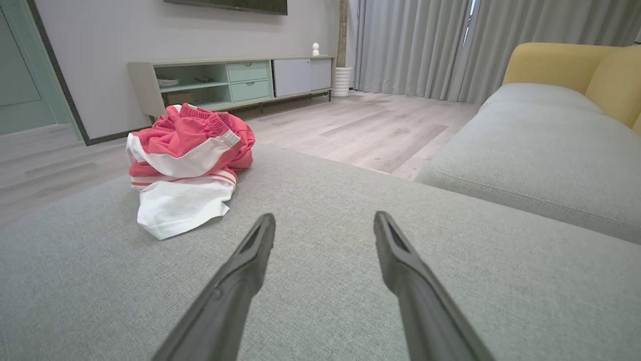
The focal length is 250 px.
Estimate how far from the lens the garment @ (188,166) is. Roughly is fine. Write numbers in words.
Thirty centimetres.
Tell me how far into the scene the point at (588,35) sits, measured from the camera. Roughly is fine. Write numbers in words.
Two hundred twenty-five centimetres.
If you stretched a string from the point at (554,114) straight to the garment @ (188,166), how long would it be? Roughly is fine. Write numbers in words.
One hundred nineteen centimetres.
Find the distance between the point at (378,97) and the camera. Roughly is fine. Write numbers in words.
Three hundred forty-two centimetres.
What's the z-distance of the point at (382,129) from the camera? Roughly is fine. Write numbers in words.
Two hundred three centimetres.
How far is the point at (153,17) away from the point at (588,35)? Roughly is fine. Write numbers in words.
Three hundred ninety-one centimetres.
